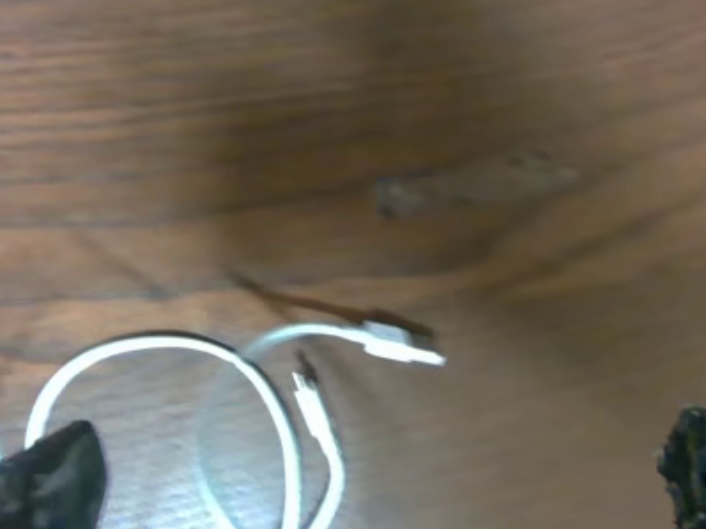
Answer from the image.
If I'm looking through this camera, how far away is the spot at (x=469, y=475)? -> approx. 8.1 in
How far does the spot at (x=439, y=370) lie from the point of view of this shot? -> approx. 8.1 in
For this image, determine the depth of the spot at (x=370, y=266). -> approx. 8.1 in
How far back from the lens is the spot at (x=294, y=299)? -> approx. 7.9 in
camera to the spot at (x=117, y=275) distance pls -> approx. 7.6 in
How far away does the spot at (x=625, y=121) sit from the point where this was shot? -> approx. 8.9 in
